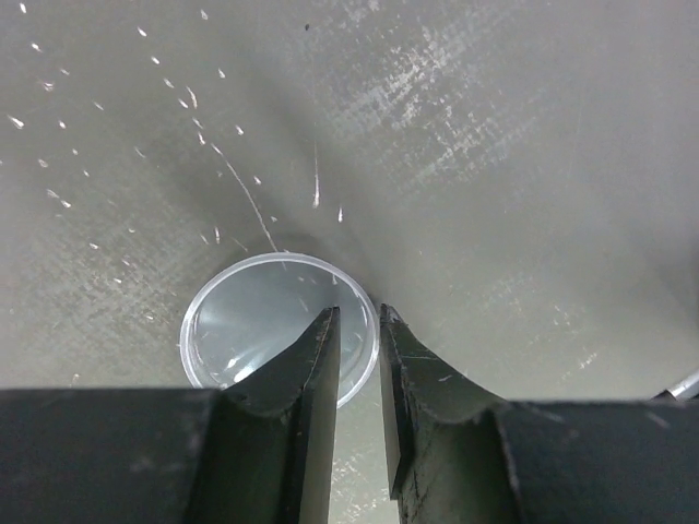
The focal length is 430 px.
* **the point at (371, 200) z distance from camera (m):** 0.139
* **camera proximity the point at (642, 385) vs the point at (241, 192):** point at (241, 192)
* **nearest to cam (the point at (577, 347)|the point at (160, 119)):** point at (160, 119)
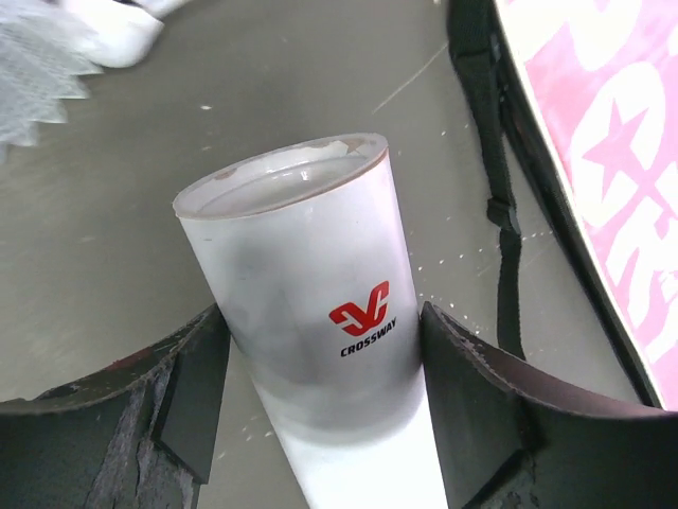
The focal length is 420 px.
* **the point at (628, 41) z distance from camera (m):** 0.245
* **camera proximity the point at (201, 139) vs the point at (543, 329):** point at (201, 139)
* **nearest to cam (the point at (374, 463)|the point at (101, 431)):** point at (101, 431)
